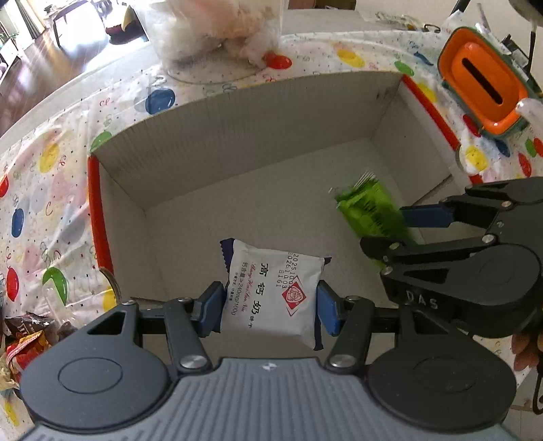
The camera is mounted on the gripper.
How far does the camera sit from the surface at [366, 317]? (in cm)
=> 8 centimeters, roughly.
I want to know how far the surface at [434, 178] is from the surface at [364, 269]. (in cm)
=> Looks like 11 centimeters.
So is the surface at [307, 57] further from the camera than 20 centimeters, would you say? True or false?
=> True.
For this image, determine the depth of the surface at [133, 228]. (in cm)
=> Looks like 19 centimeters.
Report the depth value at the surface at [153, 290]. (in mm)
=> Estimated at 189 millimeters.
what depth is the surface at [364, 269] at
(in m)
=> Estimated at 0.23 meters.
